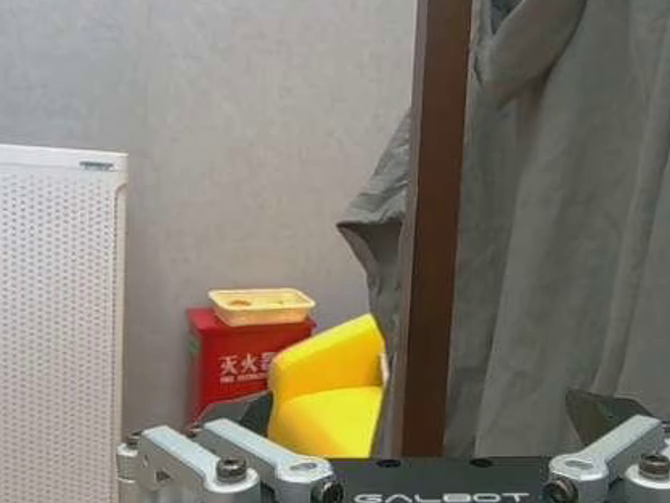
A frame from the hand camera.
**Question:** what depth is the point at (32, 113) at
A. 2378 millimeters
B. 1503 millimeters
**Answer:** B.

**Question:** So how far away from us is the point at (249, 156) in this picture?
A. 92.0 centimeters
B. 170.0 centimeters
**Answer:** B.

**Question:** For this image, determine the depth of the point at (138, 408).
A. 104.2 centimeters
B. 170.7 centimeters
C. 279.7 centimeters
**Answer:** B.

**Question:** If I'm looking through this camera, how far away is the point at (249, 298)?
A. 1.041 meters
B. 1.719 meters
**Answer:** B.

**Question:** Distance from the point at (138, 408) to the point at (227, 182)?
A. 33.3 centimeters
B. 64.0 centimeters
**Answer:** B.

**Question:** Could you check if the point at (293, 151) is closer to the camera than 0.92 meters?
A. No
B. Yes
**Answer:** A.

